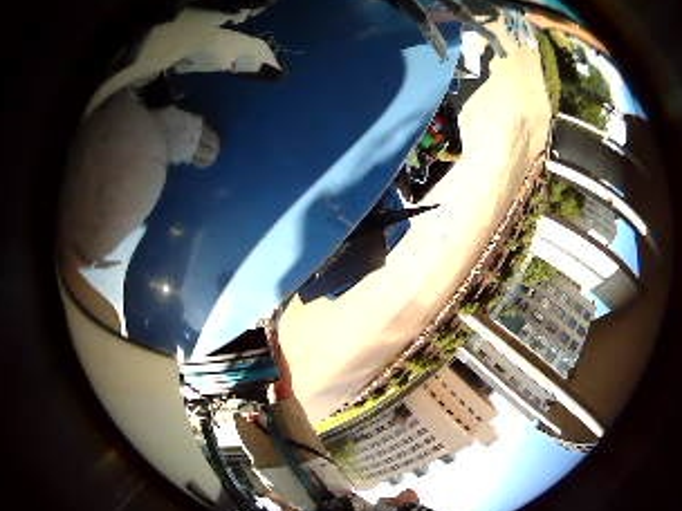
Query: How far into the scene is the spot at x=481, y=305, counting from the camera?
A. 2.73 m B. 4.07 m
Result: B
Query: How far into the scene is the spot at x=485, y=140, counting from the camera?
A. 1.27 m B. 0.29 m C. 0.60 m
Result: A
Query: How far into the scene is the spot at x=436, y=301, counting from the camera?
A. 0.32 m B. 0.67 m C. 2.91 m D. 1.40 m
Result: C
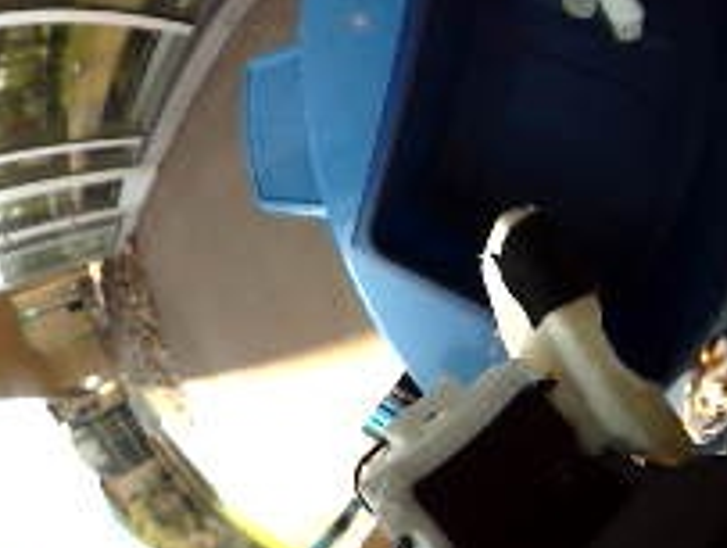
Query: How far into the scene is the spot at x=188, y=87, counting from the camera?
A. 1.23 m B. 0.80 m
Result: A
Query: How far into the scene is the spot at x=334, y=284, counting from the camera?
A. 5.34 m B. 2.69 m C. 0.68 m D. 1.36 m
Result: D
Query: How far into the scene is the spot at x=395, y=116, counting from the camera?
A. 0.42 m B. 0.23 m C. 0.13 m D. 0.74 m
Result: C
